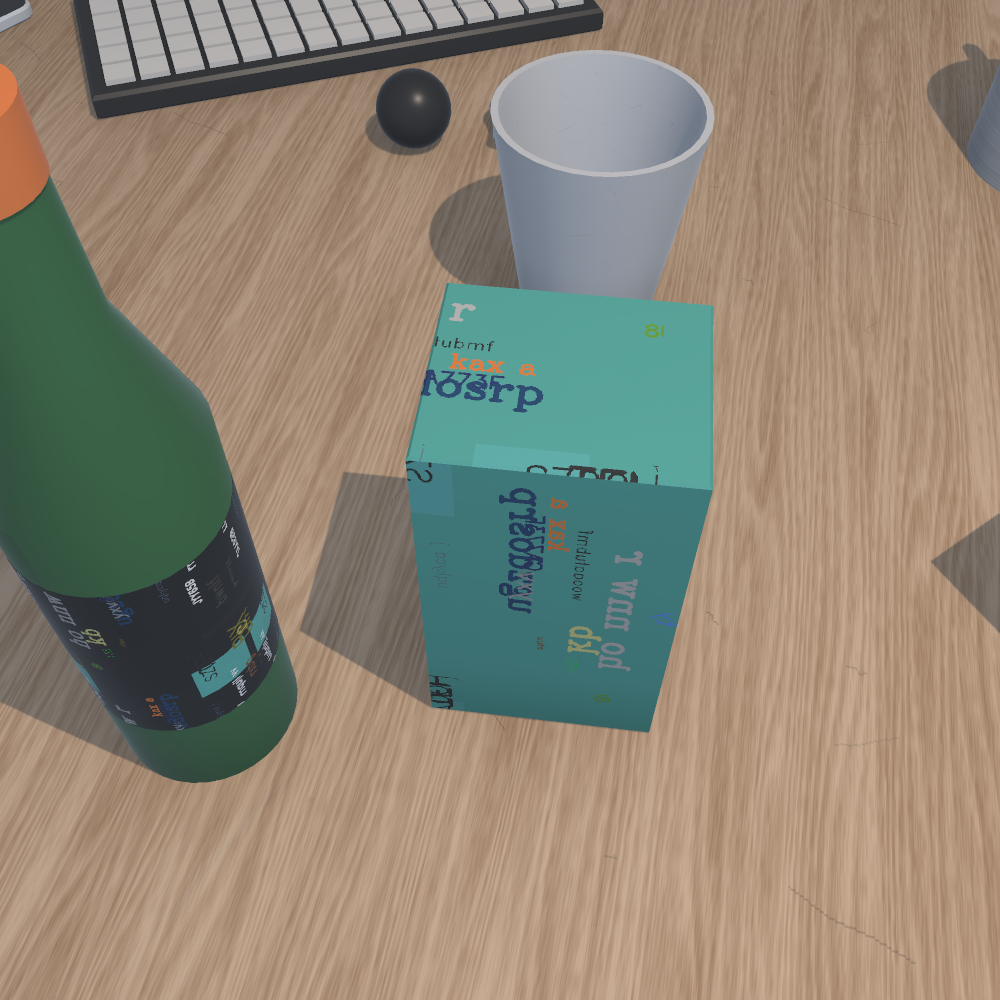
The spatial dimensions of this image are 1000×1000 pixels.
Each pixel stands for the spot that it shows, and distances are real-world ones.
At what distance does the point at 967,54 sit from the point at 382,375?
1.394 ft

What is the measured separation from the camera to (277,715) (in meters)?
0.35

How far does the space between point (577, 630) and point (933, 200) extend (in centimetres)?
36.0

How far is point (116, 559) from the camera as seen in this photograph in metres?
0.25

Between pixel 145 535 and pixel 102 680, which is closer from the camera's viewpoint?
pixel 145 535

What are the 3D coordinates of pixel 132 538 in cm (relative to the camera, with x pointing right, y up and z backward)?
(-8.6, -0.9, -24.6)

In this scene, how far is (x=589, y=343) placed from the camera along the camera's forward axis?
0.28 meters

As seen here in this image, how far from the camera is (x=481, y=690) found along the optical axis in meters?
0.35

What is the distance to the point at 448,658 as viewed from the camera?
33.7 centimetres

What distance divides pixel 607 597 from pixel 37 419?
15.5 centimetres

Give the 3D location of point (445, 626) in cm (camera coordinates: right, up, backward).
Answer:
(-1.7, -3.9, -32.1)

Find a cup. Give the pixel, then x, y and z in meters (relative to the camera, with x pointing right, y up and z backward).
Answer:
(597,133), at (0.044, 0.166, -0.476)

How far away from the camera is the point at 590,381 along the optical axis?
10.83 inches

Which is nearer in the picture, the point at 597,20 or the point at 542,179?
the point at 542,179

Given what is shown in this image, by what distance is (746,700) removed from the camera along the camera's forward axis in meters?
0.37

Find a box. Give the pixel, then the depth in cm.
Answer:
[559,499], 26.4 cm

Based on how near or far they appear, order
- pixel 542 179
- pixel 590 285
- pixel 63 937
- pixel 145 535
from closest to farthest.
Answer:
pixel 145 535 < pixel 63 937 < pixel 542 179 < pixel 590 285

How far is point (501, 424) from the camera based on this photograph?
266 millimetres

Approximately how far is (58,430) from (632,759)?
0.710ft
